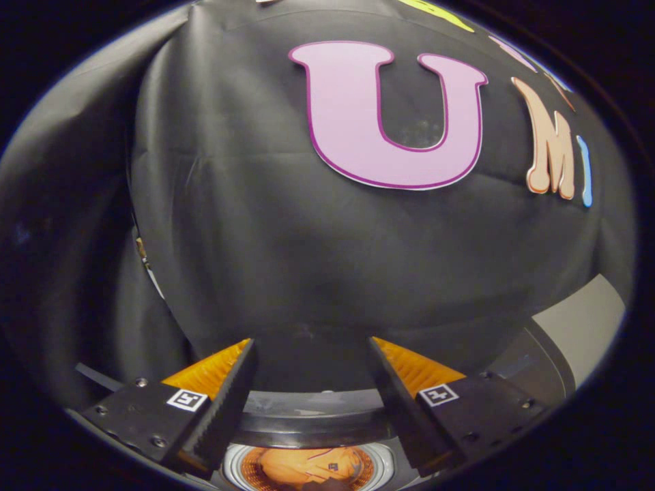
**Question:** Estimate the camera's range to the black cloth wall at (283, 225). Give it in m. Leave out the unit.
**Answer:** 0.303

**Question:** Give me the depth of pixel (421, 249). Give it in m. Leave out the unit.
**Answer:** 0.324

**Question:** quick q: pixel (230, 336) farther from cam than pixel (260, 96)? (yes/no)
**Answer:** Yes.

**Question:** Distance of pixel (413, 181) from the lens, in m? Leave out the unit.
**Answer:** 0.276

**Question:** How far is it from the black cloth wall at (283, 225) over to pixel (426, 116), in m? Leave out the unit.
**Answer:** 0.263

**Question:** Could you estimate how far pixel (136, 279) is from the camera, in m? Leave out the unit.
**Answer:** 0.273

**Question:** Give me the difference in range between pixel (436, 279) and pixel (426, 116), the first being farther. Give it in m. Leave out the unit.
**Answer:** 0.118

